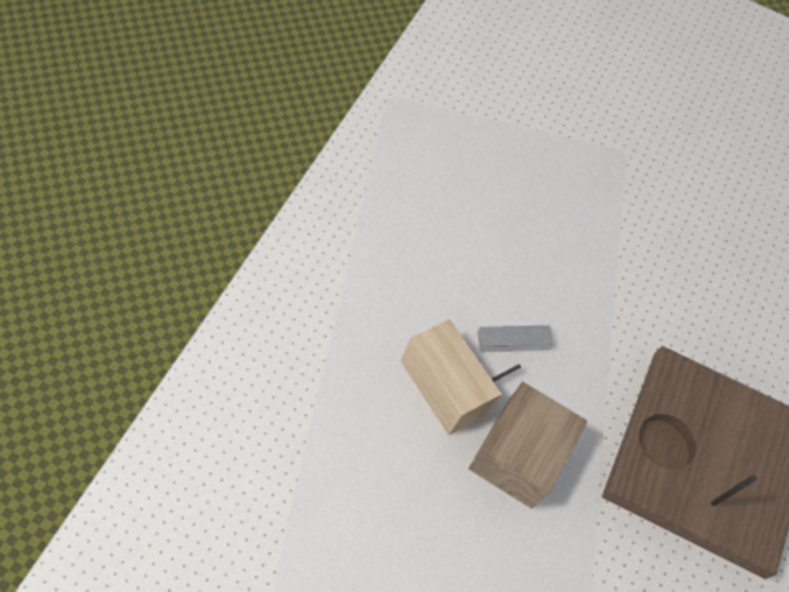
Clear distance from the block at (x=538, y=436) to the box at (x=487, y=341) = 46 millimetres
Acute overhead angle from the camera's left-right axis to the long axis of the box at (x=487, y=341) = 7°
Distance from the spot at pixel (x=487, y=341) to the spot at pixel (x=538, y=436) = 105 millimetres
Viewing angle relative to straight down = 30°
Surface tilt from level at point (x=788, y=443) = 0°
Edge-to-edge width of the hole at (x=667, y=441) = 48 millimetres
